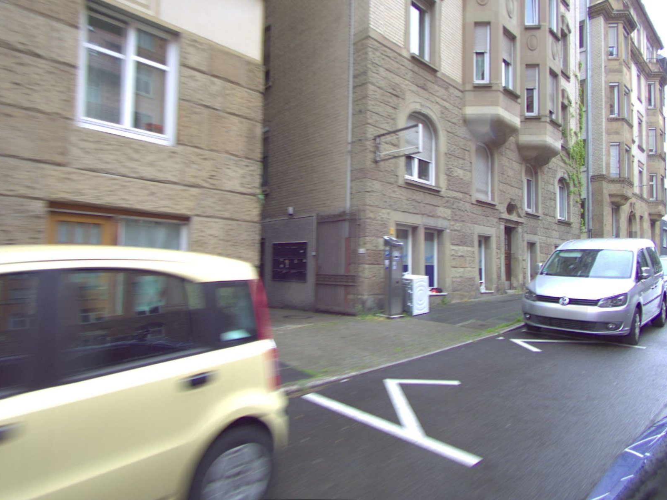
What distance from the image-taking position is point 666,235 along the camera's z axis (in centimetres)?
3414

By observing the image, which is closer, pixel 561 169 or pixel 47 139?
pixel 47 139

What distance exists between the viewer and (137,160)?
5935 mm

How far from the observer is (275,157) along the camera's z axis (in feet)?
40.2

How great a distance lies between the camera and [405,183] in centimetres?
1048

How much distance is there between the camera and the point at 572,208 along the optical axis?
19415mm

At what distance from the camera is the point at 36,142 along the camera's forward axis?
5.04 meters

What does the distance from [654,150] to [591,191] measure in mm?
12683

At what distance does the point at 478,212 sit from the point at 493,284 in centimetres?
240

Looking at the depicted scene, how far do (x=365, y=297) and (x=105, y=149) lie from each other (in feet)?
19.7

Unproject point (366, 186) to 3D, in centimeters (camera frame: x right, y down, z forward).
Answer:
(74, -142, 960)

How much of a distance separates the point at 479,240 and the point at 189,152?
1060cm

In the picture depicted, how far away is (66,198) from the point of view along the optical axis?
531 cm

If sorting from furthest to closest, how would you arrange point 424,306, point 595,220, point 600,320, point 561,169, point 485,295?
1. point 595,220
2. point 561,169
3. point 485,295
4. point 424,306
5. point 600,320

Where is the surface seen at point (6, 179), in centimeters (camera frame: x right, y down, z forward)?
(-403, -84, 483)

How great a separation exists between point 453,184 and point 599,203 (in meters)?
15.7

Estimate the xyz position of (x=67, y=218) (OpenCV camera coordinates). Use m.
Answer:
(-3.67, -0.42, 5.47)

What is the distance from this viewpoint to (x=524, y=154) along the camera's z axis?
15641 millimetres

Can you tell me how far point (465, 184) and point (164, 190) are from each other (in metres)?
9.24

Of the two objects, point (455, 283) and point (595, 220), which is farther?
point (595, 220)

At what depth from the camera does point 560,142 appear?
60.1 feet

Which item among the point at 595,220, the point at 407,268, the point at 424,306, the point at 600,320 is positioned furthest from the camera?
the point at 595,220

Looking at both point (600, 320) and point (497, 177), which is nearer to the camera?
point (600, 320)
